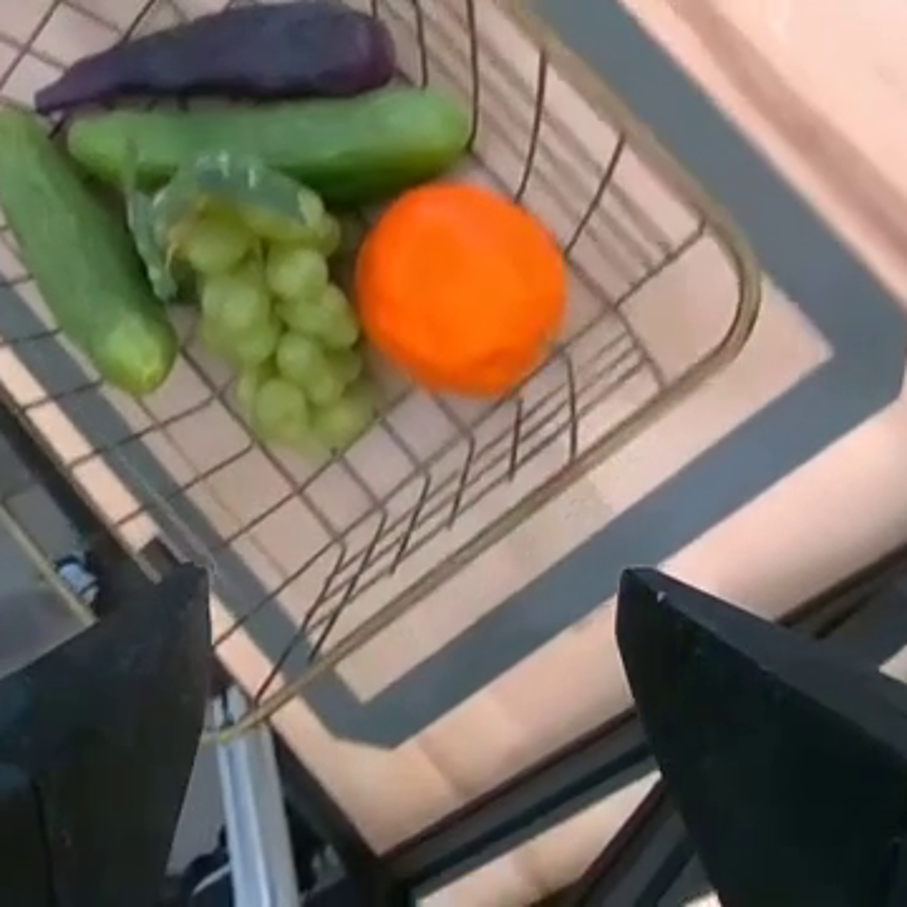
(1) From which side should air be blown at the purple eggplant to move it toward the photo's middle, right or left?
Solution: left
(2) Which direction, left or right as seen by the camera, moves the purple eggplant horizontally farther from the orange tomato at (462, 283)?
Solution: left
